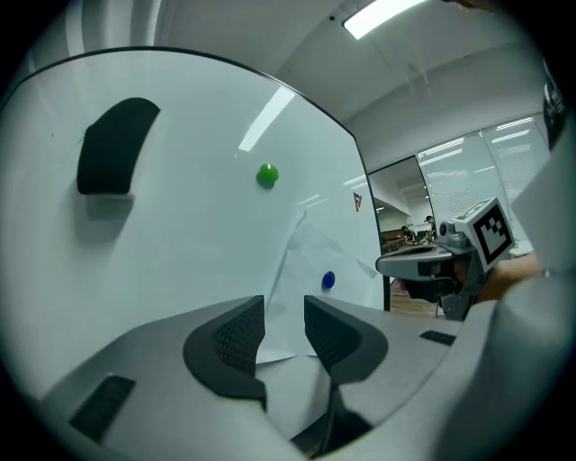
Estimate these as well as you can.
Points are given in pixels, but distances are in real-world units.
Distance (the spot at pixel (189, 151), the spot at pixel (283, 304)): 22.6 cm
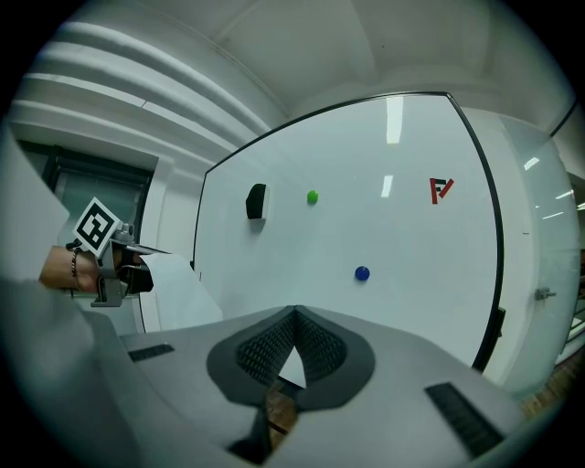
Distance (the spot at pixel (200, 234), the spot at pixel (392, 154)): 88.0 cm
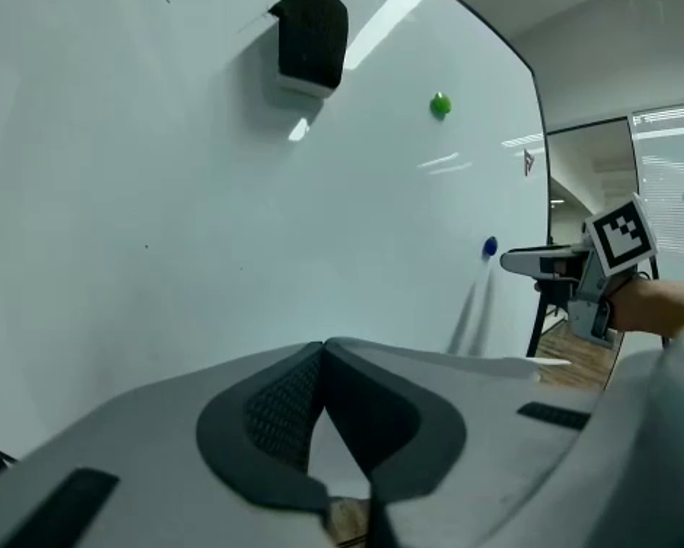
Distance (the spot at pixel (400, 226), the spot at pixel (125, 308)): 27.6 cm
